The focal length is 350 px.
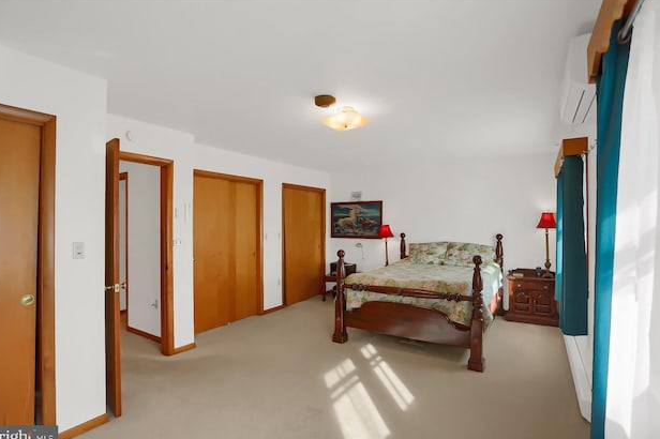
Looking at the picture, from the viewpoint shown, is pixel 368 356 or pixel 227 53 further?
pixel 368 356

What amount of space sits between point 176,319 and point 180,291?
276mm

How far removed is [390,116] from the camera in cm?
312

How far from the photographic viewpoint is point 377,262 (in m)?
6.07

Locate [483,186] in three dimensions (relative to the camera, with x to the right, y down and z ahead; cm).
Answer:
(225, -48, 519)

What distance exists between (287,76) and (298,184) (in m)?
3.45

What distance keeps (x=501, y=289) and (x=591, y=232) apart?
8.88ft

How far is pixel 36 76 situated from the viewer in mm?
2035

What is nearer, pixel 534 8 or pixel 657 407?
pixel 657 407

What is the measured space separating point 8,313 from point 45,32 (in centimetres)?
151

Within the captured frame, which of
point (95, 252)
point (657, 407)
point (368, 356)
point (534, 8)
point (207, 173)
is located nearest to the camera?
point (657, 407)

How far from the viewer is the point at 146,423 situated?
2295 millimetres

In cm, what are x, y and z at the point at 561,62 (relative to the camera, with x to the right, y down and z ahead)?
(137, -93, 210)

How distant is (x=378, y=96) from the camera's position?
2.64 m

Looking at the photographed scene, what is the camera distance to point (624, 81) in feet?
4.08

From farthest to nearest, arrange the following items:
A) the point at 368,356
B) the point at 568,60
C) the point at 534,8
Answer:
the point at 368,356, the point at 568,60, the point at 534,8

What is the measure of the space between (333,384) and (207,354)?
1.39 meters

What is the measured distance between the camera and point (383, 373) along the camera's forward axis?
3074 millimetres

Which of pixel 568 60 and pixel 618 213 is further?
pixel 568 60

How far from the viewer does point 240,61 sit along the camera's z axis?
2067 mm

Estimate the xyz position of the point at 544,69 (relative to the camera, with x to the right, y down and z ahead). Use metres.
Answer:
(1.33, -0.93, 2.19)

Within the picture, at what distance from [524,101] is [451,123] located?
70cm

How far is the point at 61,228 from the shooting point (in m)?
2.12
